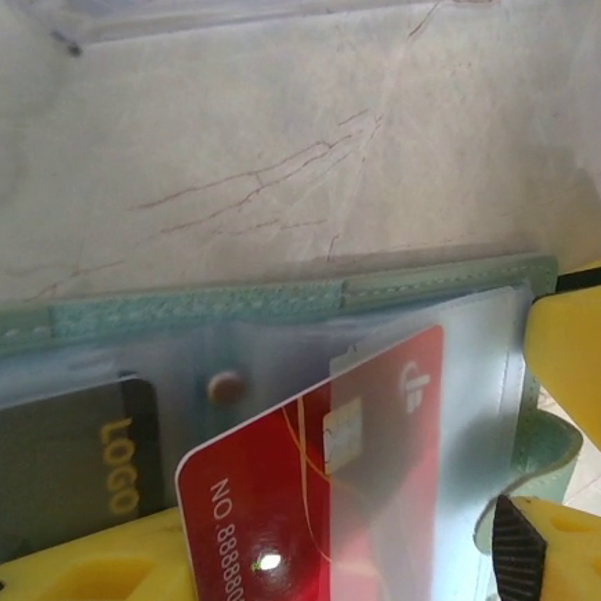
1. Is the dark card marked LOGO seen at (58, 471) positioned less than 6 cm from the arm's fingertips?
Yes.
2. Please say if the holder seen at (210, 317) is on the left or right of the tool.
Left.
3. Compute the lateral displacement of the red credit card seen at (348, 511) from the center of the fingertips. [cm]
0.4 cm to the left.
4. How far ahead of your fingertips is the holder seen at (210, 317), counting only the way the gripper faces (cm)?
0.9 cm.
